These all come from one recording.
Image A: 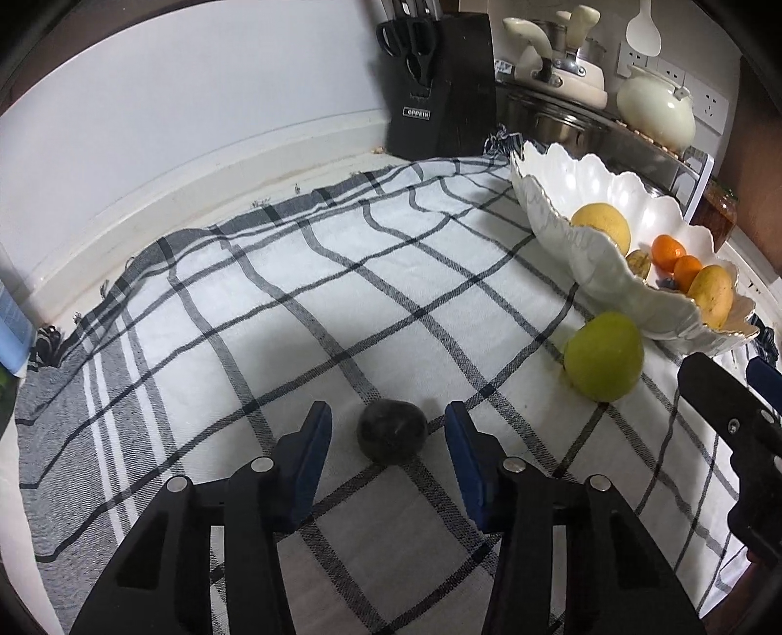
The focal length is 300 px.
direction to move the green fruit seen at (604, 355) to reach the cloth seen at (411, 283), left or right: left
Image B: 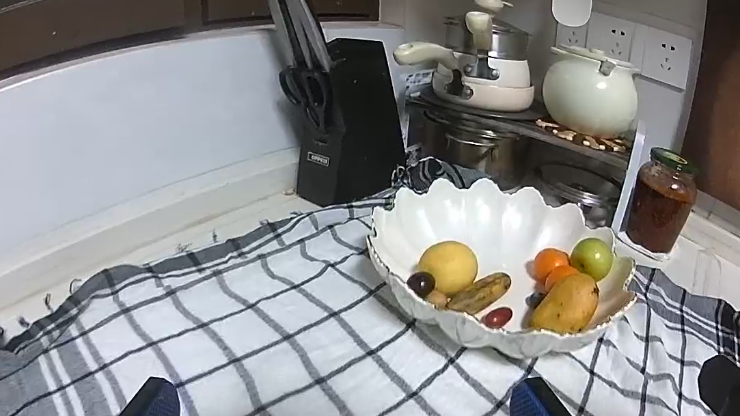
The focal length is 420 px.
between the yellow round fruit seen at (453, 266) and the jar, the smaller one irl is the yellow round fruit.
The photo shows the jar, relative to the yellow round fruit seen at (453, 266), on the right.
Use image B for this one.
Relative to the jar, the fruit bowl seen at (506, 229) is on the left in the image.
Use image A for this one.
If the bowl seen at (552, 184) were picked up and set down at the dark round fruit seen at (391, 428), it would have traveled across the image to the left.
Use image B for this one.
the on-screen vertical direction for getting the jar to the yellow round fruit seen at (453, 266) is down
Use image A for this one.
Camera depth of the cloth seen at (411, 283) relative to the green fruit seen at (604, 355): farther.
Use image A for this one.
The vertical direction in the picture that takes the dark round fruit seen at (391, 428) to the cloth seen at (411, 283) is up.
